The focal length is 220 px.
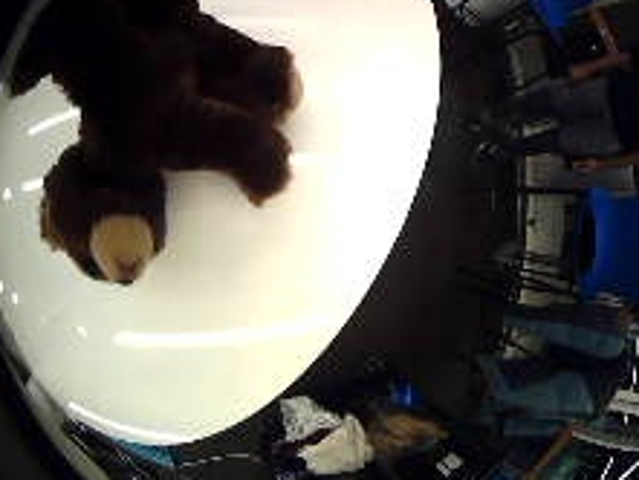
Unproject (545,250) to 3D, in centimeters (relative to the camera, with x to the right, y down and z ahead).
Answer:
(207.7, 19.3, 136.9)

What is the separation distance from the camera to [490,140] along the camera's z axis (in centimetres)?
116.9

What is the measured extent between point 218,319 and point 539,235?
97.69 inches

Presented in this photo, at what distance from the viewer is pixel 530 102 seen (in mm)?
661

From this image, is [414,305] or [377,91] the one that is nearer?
[377,91]

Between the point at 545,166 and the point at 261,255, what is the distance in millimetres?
2509

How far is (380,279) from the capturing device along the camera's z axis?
42.50 inches

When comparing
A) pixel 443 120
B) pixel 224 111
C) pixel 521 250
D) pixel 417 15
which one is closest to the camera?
pixel 224 111

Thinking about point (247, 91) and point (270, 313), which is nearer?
point (247, 91)

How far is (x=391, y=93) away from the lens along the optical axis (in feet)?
0.568

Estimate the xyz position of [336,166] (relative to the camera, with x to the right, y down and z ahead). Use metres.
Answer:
(0.013, -0.060, 0.172)

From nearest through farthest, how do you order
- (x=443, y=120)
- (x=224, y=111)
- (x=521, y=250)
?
1. (x=224, y=111)
2. (x=443, y=120)
3. (x=521, y=250)

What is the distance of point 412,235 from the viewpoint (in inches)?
43.53

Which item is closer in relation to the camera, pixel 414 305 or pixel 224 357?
pixel 224 357

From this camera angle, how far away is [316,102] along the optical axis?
15.9cm

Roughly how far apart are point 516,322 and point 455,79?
1.590 m

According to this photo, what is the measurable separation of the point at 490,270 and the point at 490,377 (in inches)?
36.86

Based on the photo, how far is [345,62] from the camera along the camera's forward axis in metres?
0.157

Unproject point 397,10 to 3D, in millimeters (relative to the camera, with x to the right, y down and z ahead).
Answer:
(77, -269, 156)

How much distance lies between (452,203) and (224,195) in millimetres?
1363

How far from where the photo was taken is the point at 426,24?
0.550 feet

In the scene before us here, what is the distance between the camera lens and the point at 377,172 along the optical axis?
18.1cm

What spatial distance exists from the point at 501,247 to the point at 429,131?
1.821 metres
